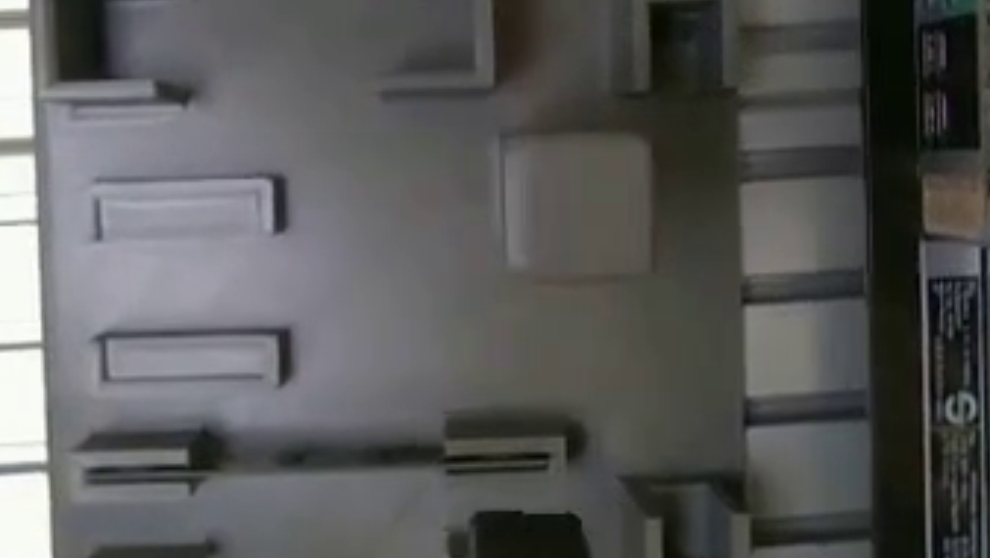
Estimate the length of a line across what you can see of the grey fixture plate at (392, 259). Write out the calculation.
Real size ≈ 21.5 cm
Edges: (45, 287), (739, 269)
Size in the image = √((739 − 45)² + (287 − 269)²) = 694 px
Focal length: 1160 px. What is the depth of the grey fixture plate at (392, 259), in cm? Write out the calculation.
Distance from the camera = focal length × real size / size in the image = 1160 × 21.5 / 694 = 35.9 cm
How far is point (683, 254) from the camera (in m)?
0.360
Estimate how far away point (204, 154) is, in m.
0.355
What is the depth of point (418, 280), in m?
0.357
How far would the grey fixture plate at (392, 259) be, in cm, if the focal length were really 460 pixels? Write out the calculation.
Distance from the camera = focal length × real size / size in the image = 460 × 21.5 / 694 = 14.3 cm
